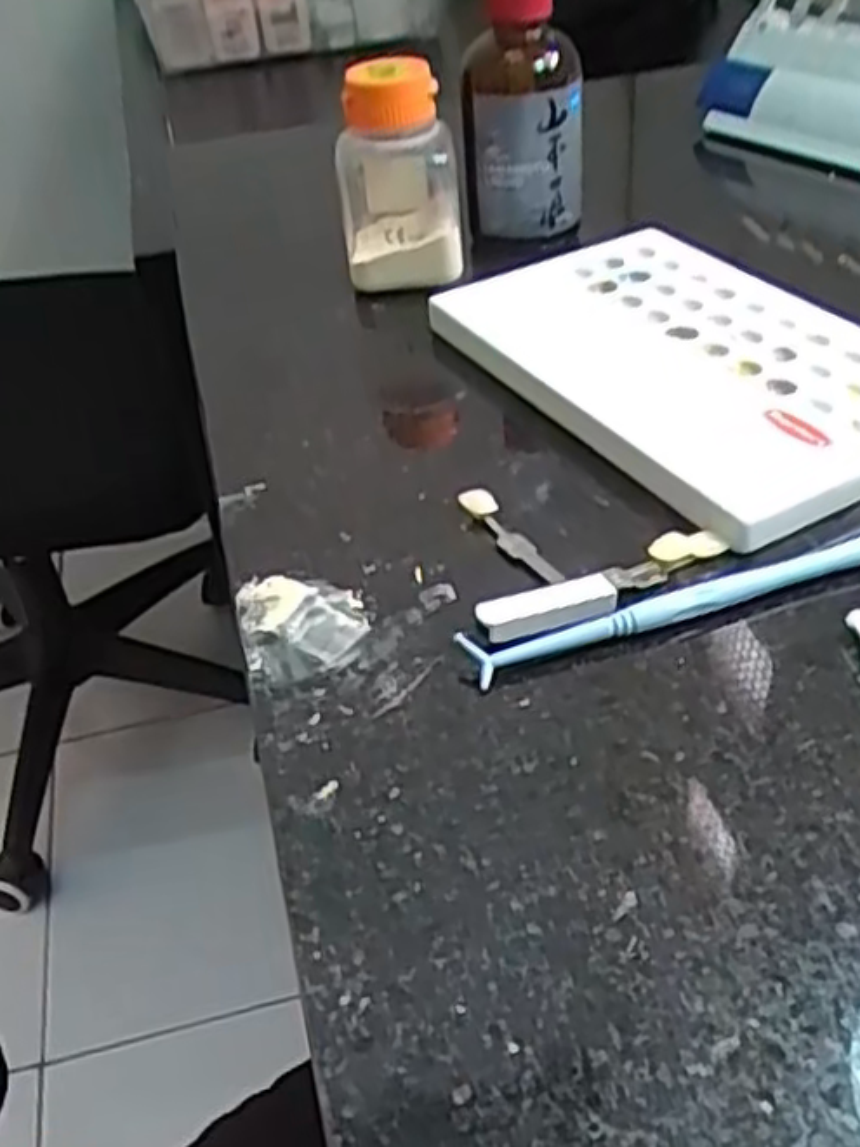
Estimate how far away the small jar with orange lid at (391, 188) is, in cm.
38.9
